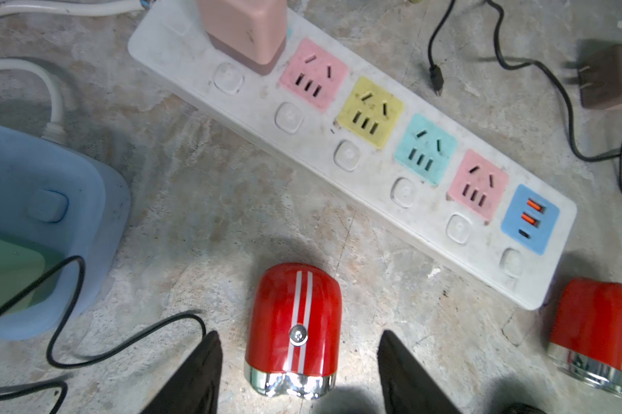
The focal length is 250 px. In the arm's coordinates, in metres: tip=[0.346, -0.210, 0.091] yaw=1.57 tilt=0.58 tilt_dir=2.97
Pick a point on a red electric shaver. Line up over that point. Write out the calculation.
Red electric shaver: at (295, 329)
Where the gripper would land: (290, 299)
Error right in the image ≈ 0.002 m
Error up in the image ≈ -0.016 m
Image right, in the arm's axes = (cos(yaw), sin(yaw)) = (cos(1.57), sin(1.57)) = (0.001, 1.000)
Image up, in the arm's axes = (-sin(yaw), cos(yaw)) = (-1.000, 0.001)
Move = error right × image right + error up × image up = 0.002 × (0.001, 1.000) + (-0.016) × (-1.000, 0.001) = (0.016, 0.002) m
Target = tip + move = (0.346, -0.210) + (0.016, 0.002) = (0.362, -0.208) m
Length of the move = √(0.016² + 0.002²) = 0.016 m
Lined up already (within 0.02 m)? 0.016 < 0.02, so yes
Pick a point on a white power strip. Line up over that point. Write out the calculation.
White power strip: at (333, 185)
Where the gripper would land: (290, 299)
Error right in the image ≈ 0.027 m
Error up in the image ≈ 0.062 m
Image right, in the arm's axes = (cos(yaw), sin(yaw)) = (cos(1.57), sin(1.57)) = (0.001, 1.000)
Image up, in the arm's axes = (-sin(yaw), cos(yaw)) = (-1.000, 0.001)
Move = error right × image right + error up × image up = 0.027 × (0.001, 1.000) + 0.062 × (-1.000, 0.001) = (-0.062, 0.027) m
Target = tip + move = (0.346, -0.210) + (-0.062, 0.027) = (0.284, -0.183) m
Length of the move = √((-0.062)² + 0.027²) = 0.068 m
Lined up already (within 0.02 m)? 0.068 ≥ 0.02, so no
